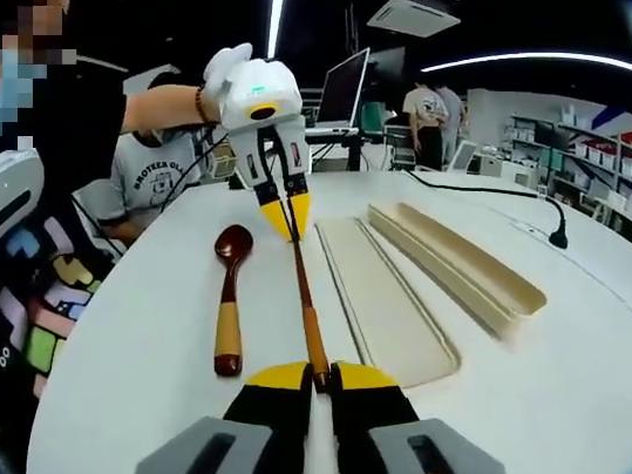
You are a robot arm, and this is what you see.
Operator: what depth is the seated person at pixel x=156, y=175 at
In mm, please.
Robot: 633 millimeters
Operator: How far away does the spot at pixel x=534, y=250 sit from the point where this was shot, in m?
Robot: 0.233 meters
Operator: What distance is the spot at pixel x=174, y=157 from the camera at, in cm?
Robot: 65.7 centimeters
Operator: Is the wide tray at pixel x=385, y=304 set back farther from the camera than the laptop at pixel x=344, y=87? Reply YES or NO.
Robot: NO
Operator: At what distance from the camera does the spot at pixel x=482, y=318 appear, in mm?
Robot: 137 millimeters
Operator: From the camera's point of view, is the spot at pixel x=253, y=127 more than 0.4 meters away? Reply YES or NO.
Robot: NO
